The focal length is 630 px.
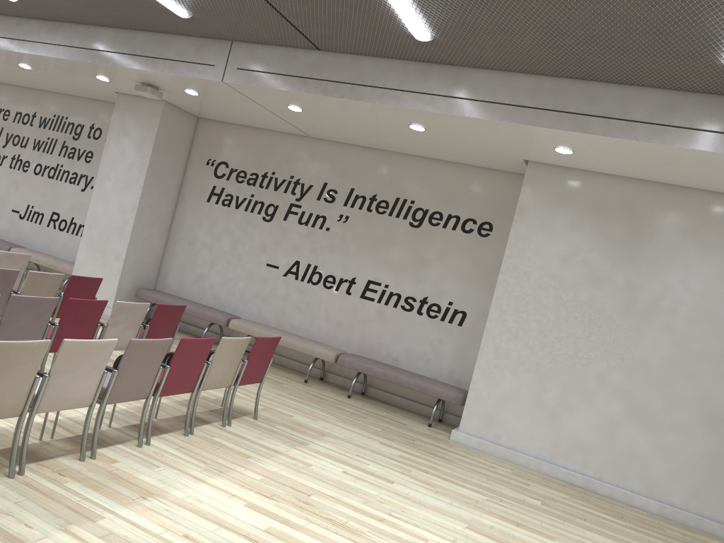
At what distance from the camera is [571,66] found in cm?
567

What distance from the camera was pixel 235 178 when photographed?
33.5ft

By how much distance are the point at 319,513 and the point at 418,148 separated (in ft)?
17.6

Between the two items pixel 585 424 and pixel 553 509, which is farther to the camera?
pixel 585 424

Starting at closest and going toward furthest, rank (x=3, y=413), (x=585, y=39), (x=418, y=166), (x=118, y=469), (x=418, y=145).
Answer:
1. (x=3, y=413)
2. (x=118, y=469)
3. (x=585, y=39)
4. (x=418, y=145)
5. (x=418, y=166)

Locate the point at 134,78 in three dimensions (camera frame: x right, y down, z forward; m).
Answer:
(-3.14, -2.68, 8.66)

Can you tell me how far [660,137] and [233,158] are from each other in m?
6.69

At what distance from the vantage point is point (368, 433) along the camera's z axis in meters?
6.97

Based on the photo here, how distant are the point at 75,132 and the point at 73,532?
993 cm

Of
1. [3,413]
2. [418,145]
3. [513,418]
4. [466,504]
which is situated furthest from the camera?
[418,145]

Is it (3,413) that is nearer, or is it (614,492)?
(3,413)

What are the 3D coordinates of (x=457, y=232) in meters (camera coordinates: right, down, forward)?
(1.33, -0.55, 8.70)

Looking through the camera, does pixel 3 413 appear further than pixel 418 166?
No

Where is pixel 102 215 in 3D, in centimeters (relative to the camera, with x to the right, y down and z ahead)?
(-418, -90, 1010)

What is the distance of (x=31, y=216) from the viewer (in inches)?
469

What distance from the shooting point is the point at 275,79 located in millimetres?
7234

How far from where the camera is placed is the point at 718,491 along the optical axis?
651 centimetres

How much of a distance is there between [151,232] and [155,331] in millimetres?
4140

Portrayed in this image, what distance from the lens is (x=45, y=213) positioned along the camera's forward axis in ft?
38.7

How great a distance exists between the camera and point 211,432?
562 cm

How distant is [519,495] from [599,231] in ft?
10.2

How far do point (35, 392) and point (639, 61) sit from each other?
519 cm

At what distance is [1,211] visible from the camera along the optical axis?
40.2 ft
